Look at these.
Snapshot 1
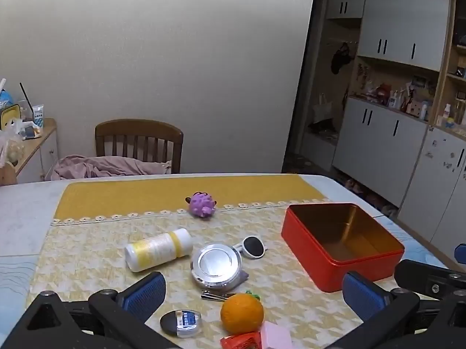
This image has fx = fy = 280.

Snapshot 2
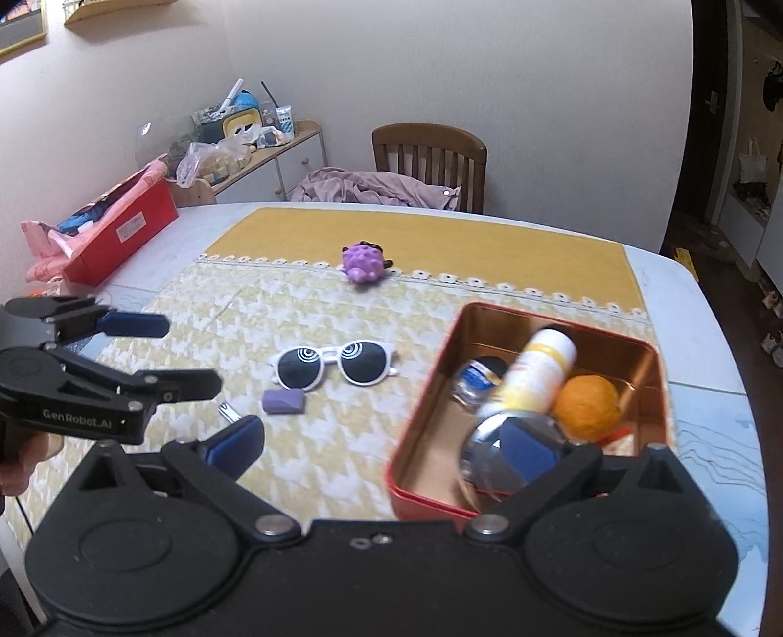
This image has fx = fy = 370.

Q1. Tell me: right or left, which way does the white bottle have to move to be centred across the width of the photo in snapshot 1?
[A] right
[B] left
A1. A

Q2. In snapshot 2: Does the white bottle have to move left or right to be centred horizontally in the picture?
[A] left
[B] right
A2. A

